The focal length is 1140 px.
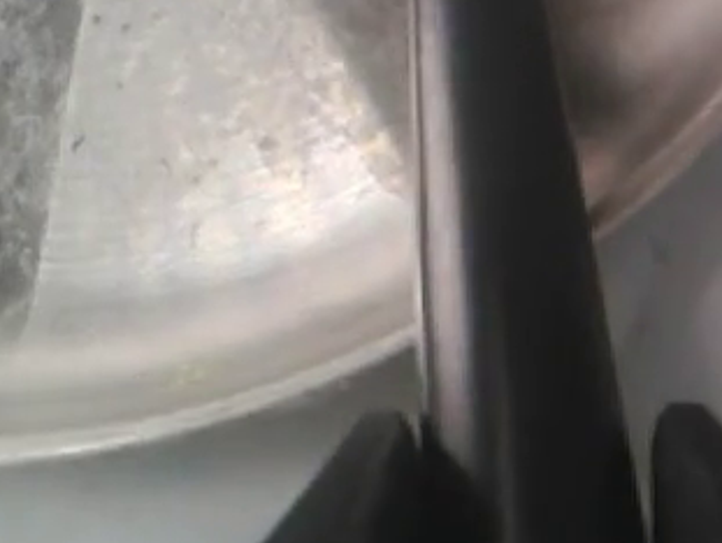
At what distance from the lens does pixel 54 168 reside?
0.556 ft

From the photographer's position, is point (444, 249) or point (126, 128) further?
point (126, 128)

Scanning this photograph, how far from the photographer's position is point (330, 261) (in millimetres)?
156

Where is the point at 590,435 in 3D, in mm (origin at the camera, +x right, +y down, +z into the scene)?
(22, 16, 107)

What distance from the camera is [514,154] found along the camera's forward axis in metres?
0.118

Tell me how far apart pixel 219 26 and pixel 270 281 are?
0.126 feet

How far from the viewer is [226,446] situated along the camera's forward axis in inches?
6.17

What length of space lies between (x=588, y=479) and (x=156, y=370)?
0.073 m

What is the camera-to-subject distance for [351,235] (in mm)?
155

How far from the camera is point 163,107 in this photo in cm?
16.7

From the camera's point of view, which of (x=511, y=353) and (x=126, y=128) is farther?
(x=126, y=128)

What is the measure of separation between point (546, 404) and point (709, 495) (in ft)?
0.067

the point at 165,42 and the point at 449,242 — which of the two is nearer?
the point at 449,242

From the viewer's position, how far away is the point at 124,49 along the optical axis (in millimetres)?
170

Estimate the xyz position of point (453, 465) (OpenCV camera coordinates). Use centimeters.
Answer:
(0.9, 1.8, 10.8)

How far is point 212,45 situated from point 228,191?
2.2cm

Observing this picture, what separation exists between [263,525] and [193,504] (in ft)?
0.034

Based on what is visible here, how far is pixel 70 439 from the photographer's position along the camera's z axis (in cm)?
16.0

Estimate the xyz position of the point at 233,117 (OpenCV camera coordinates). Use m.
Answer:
(-0.018, -0.022, 0.164)

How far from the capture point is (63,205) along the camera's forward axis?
0.551 feet
